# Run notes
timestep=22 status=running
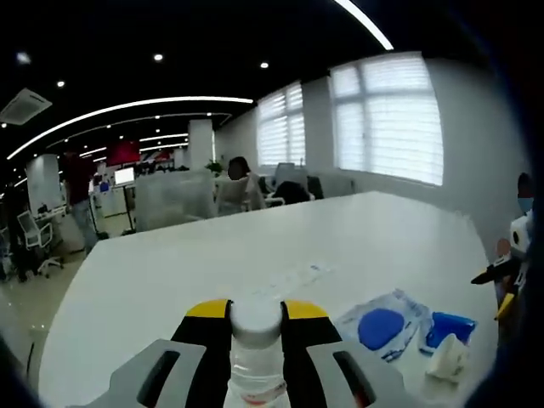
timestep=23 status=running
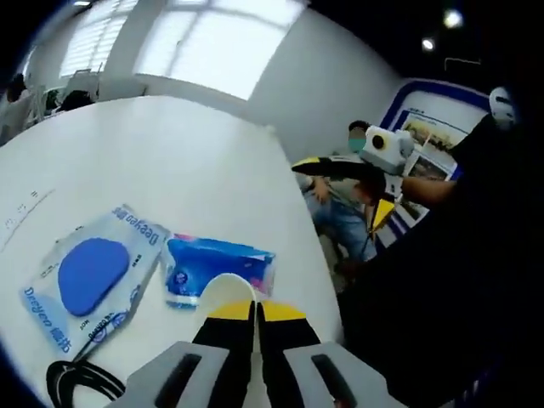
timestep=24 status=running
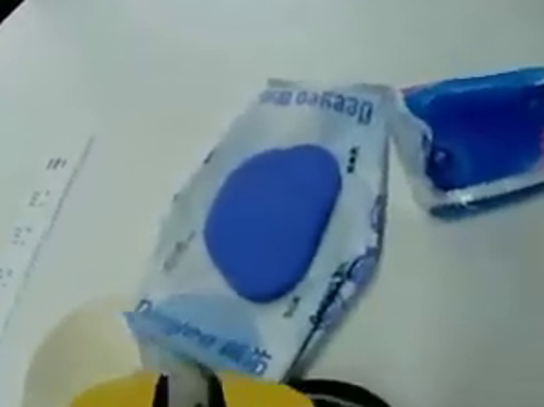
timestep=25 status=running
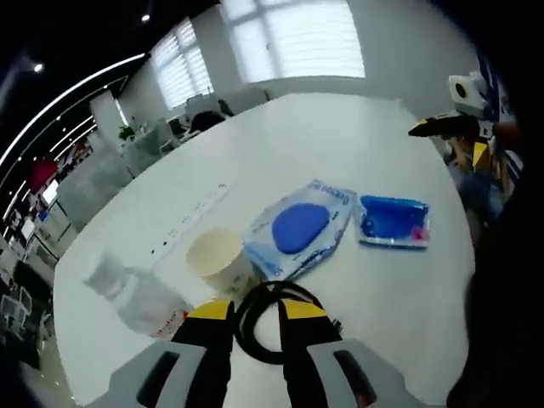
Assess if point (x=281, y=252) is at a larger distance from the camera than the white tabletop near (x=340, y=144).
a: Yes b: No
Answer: b
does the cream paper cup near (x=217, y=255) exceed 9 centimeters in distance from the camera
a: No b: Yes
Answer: b
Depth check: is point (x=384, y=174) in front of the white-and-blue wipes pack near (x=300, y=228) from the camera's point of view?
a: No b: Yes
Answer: a
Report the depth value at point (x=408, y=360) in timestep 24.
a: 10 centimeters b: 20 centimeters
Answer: b
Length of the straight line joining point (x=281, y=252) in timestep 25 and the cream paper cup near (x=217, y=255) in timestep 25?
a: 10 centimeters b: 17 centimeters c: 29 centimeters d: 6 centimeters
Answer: a
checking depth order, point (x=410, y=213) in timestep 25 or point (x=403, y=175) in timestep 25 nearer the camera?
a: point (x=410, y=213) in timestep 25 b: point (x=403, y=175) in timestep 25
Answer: a
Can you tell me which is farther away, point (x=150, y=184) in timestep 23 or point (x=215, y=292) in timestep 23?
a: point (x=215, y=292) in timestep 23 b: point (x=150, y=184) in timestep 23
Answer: b
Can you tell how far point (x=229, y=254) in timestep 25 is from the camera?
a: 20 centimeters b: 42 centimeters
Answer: a
